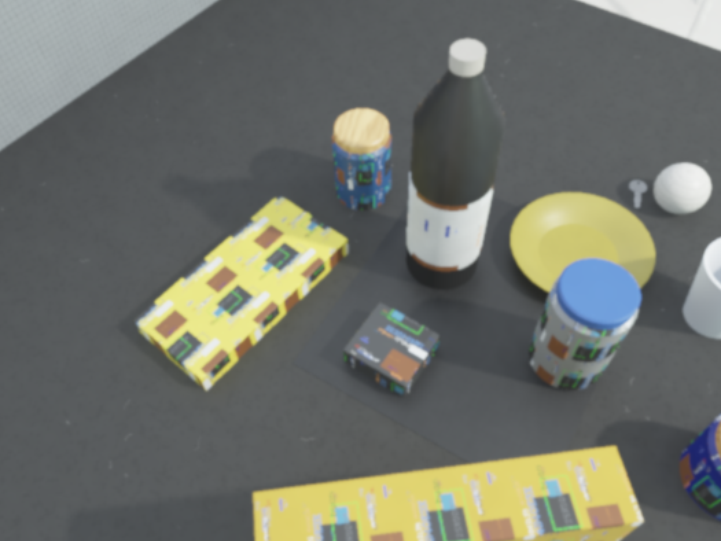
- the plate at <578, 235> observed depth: 0.840 m
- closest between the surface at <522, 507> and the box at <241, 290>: the surface at <522, 507>
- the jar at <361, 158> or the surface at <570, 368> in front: the surface at <570, 368>
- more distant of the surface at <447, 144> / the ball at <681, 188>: the ball at <681, 188>
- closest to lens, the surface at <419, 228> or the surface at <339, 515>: the surface at <339, 515>
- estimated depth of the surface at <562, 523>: 0.464 m
